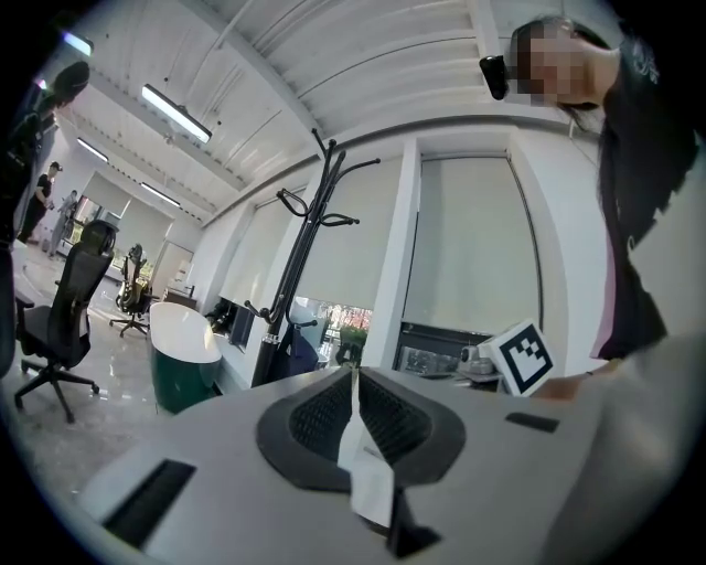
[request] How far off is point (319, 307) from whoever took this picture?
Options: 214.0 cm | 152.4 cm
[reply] 152.4 cm
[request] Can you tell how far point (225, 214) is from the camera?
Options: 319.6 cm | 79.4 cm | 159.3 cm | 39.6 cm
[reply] 319.6 cm
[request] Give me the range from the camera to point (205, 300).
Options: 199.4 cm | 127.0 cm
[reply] 199.4 cm
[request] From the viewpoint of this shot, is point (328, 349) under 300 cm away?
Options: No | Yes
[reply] Yes
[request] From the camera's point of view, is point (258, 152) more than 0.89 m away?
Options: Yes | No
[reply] Yes
